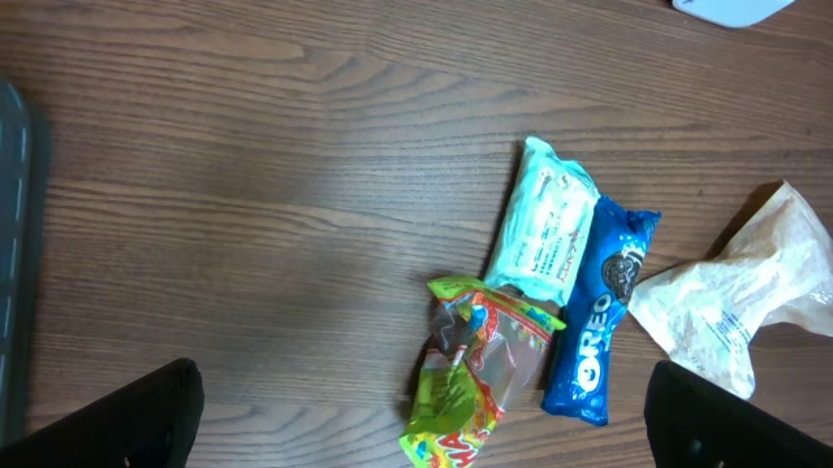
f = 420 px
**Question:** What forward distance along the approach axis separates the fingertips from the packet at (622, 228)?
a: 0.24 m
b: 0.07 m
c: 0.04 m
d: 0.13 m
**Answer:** a

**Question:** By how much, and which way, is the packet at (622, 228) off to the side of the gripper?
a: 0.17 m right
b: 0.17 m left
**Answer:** a

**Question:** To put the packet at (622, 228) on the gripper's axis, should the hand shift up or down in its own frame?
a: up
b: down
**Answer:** b

